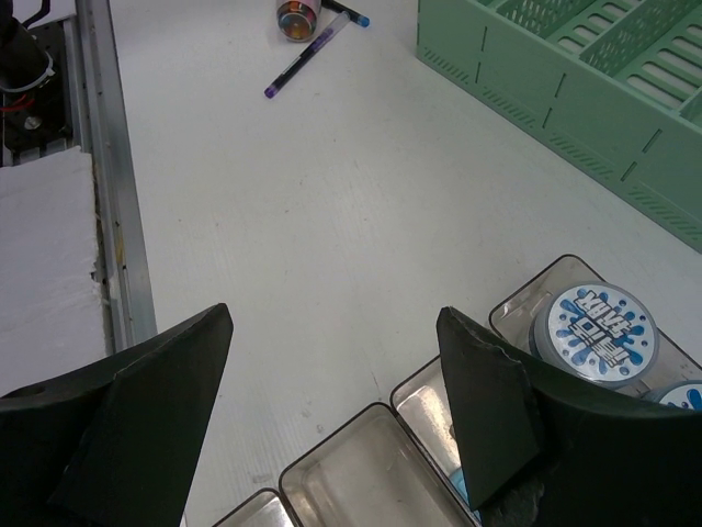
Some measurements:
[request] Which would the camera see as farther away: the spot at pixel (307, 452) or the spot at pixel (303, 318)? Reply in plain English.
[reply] It would be the spot at pixel (303, 318).
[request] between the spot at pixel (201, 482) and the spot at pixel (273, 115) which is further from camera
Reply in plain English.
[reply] It would be the spot at pixel (273, 115).
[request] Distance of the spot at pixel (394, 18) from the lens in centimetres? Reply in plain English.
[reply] Estimated at 48.7 centimetres.
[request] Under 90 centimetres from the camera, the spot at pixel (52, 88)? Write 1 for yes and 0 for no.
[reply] 1
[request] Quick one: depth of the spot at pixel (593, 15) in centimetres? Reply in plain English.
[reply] I'd estimate 45.0 centimetres.
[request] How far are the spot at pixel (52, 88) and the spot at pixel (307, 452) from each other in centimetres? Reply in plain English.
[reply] My estimate is 50.0 centimetres.
